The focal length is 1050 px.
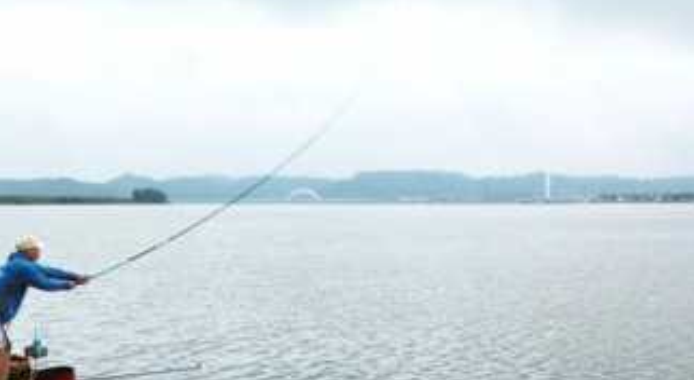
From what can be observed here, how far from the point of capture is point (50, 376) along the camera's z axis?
19.0m

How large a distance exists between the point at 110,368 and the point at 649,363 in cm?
1469

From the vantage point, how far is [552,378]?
26997 millimetres

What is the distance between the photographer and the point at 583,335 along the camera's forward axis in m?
35.8

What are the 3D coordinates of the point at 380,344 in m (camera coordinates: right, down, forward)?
(1.00, 4.76, 32.72)

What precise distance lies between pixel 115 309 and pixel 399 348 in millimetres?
14133

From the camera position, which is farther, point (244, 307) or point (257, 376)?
point (244, 307)

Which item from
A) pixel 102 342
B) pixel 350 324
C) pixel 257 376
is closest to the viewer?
pixel 257 376

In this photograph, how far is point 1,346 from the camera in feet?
57.1

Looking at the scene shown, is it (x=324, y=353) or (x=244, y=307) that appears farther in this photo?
(x=244, y=307)

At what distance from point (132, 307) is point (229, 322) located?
638cm

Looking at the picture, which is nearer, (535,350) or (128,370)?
(128,370)

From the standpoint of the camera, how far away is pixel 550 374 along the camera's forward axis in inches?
1090

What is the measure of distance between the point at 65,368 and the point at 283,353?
11.6 metres

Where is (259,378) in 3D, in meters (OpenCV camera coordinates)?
(-2.16, 4.66, 25.91)

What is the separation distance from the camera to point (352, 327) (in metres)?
37.0

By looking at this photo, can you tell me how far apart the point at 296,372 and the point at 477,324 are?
12.8m

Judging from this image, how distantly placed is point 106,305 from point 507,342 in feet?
56.6

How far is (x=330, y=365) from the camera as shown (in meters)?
28.3

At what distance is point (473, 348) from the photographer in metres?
32.2

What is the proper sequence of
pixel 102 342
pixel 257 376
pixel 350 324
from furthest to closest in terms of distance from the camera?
1. pixel 350 324
2. pixel 102 342
3. pixel 257 376

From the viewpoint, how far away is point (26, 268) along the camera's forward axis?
16891mm

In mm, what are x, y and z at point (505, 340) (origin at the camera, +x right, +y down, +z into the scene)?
(5042, 4807, 34420)
